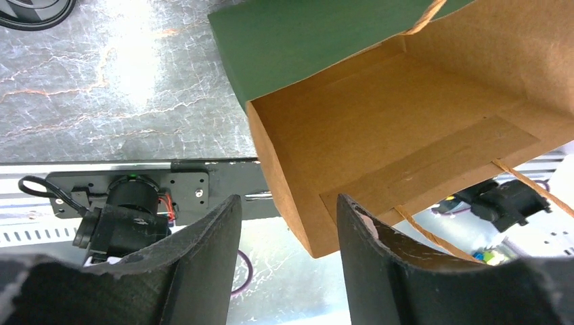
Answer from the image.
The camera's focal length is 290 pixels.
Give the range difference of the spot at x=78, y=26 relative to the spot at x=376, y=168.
It's 0.081 m farther away.
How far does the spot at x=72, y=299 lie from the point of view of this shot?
Roughly 0.039 m from the viewpoint.
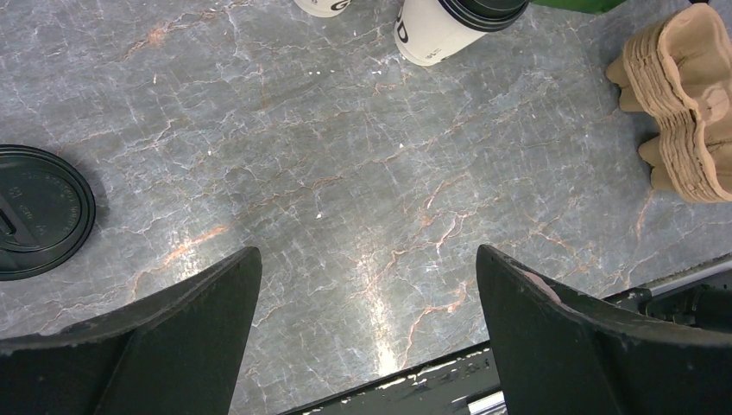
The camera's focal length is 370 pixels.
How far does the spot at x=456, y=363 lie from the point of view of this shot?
Roughly 0.375 m from the viewpoint.
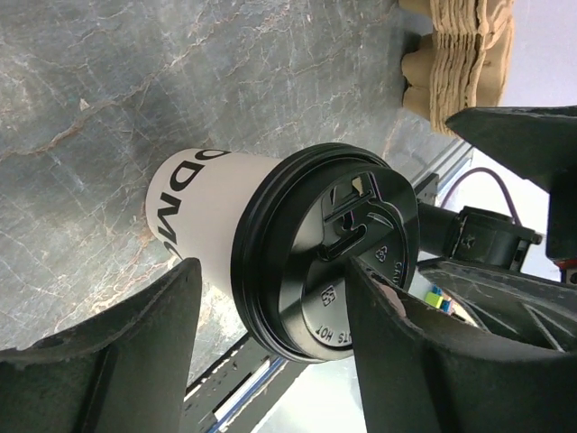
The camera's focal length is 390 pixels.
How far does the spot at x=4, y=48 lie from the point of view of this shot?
Roughly 0.140 m from the viewpoint.
